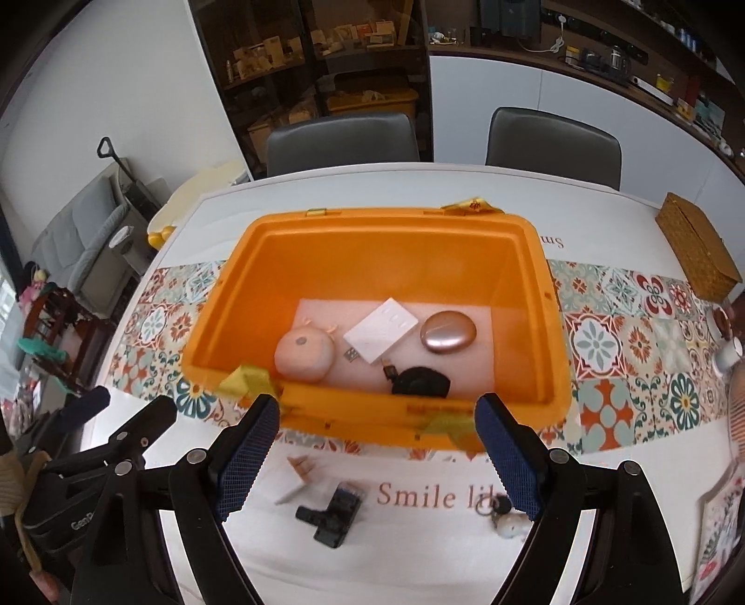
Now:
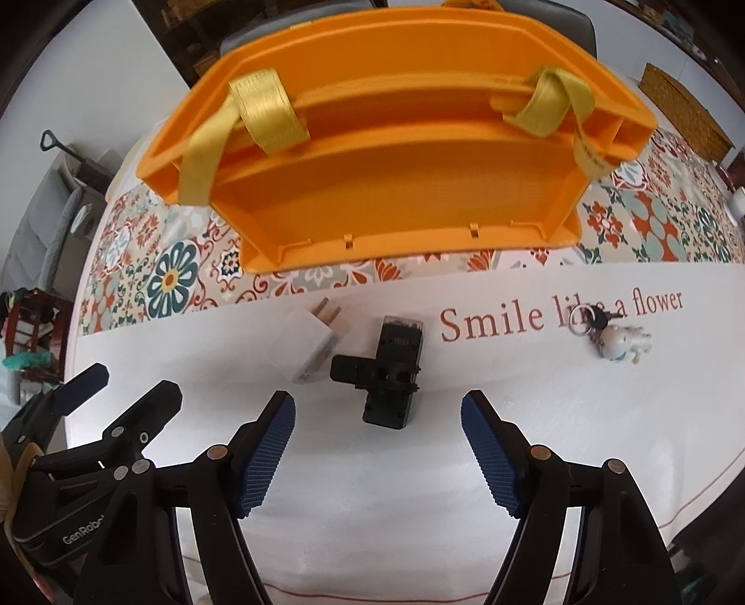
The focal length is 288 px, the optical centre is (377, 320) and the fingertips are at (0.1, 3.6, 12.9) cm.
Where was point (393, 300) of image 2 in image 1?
[350, 469]
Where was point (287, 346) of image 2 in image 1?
[273, 482]
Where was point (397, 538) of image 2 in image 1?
out of view
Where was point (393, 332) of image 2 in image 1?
[341, 495]
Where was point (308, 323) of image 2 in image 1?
[288, 471]
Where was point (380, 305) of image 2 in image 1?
[341, 470]
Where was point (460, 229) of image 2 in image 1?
[408, 430]
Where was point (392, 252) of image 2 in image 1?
[355, 438]
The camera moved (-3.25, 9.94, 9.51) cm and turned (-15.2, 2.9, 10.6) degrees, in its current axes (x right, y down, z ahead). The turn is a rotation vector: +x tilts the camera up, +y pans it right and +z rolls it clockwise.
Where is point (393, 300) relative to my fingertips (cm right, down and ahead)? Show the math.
In image 1: (350, 469)
Lens distortion: too large to triangulate
Estimated depth ≈ 21.4 cm
Right of the camera = (x - centre x) * depth / focal length = (393 - 377) * 21.4 / 288 = 1.2 cm
Down from the camera = (y - centre y) * depth / focal length = (300 - 320) * 21.4 / 288 = -1.5 cm
From the fingertips = (right, down, depth) - fingertips = (1.2, -1.5, 21.4) - (0.1, 3.6, 12.9) = (1.1, -5.1, 8.5) cm
Between the fingers? no
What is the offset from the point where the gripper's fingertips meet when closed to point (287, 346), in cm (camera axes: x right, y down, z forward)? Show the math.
In image 1: (273, 482)
Lens distortion: too large to triangulate
Estimated depth ≈ 19.4 cm
Right of the camera ≈ -6.3 cm
Down from the camera ≈ 1.8 cm
From the fingertips = (right, down, depth) - fingertips = (-6.3, 1.8, 19.4) - (0.1, 3.6, 12.9) = (-6.4, -1.8, 6.5) cm
Between the fingers? no
